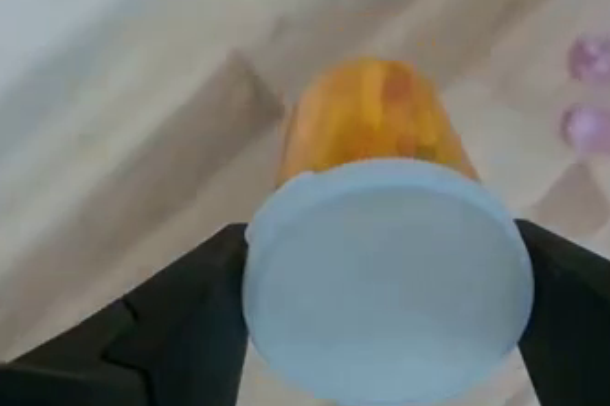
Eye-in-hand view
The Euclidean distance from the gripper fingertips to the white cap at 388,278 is 20 mm.
